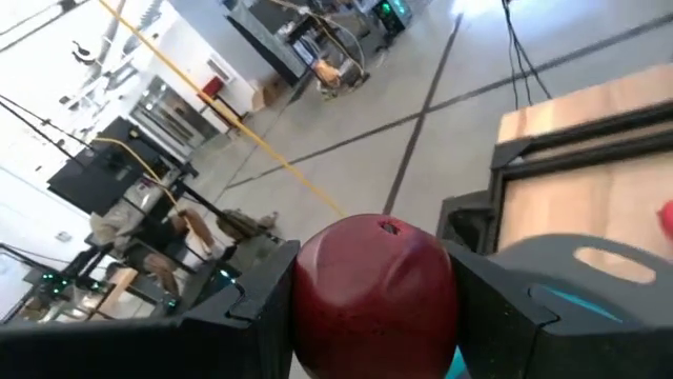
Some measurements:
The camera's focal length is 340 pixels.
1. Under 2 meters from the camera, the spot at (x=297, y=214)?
nope
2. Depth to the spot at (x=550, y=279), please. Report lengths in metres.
roughly 0.18 meters
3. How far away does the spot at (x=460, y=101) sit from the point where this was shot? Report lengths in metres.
roughly 2.47 meters
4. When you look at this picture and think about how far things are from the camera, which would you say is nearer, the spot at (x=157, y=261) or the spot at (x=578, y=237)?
the spot at (x=578, y=237)
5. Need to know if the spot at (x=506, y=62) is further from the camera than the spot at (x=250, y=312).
yep
